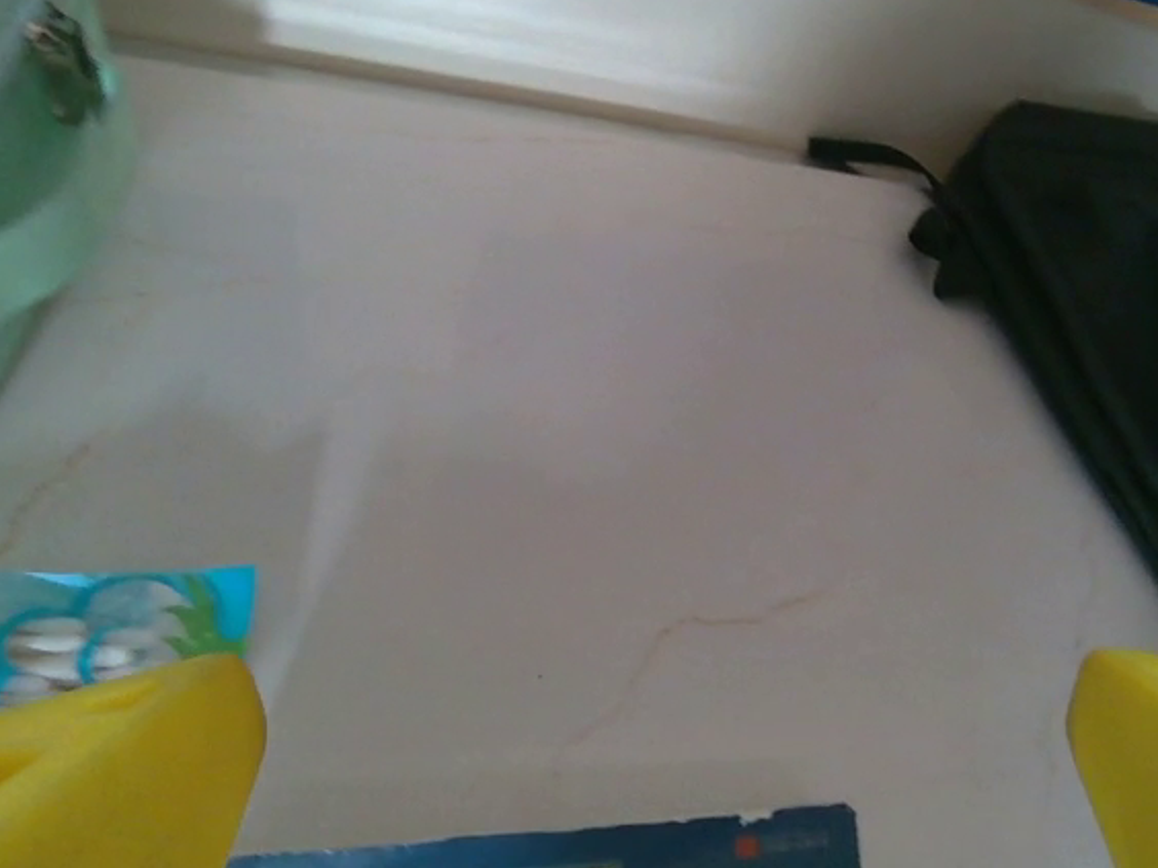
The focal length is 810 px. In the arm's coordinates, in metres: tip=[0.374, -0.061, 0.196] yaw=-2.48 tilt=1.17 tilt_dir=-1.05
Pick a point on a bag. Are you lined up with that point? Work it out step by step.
Bag: at (1134, 251)
Where the gripper would land if lowered straight down: below the picture
Error right in the picture ≈ 0.294 m
Error up in the picture ≈ 0.295 m
Picture right, in the arm's axes = (cos(yaw), sin(yaw)) = (cos(-2.48), sin(-2.48)) = (-0.789, -0.614)
Picture up, in the arm's axes = (-sin(yaw), cos(yaw)) = (0.614, -0.789)
Move = error right × picture right + error up × picture up = 0.294 × (-0.789, -0.614) + 0.295 × (0.614, -0.789) = (-0.051, -0.413) m
Target = tip + move = (0.374, -0.061) + (-0.051, -0.413) = (0.323, -0.474) m
Distance to move = √((-0.051)² + (-0.413)²) = 0.416 m
Lined up (within 0.02 m)? 0.416 ≥ 0.02, so no
